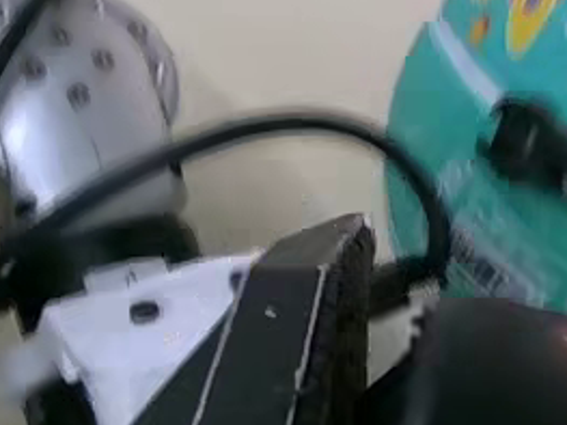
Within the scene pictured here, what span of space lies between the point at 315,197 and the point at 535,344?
253mm

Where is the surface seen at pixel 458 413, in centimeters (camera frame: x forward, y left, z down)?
(7.2, -1.5, 1.7)

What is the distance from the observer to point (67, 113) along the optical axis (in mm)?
225

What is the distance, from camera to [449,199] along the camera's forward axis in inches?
8.33

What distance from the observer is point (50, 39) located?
9.06 inches

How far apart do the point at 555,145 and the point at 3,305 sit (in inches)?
5.43

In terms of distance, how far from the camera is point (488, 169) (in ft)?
0.65

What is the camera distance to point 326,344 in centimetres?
7.2

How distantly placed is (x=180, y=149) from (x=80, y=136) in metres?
0.04

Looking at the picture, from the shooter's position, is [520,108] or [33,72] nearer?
[520,108]

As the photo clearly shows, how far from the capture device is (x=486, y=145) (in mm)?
192

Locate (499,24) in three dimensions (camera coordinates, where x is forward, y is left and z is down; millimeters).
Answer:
(214, -56, -49)

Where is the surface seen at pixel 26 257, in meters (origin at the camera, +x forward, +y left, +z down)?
(0.211, 0.059, 0.010)

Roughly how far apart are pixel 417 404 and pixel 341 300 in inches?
0.50

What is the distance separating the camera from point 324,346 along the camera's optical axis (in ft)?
0.23

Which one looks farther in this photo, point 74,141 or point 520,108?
point 74,141

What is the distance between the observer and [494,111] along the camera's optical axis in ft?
0.63

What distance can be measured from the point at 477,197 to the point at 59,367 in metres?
0.10

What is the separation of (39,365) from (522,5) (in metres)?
0.14

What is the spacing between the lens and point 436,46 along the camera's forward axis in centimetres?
23.1
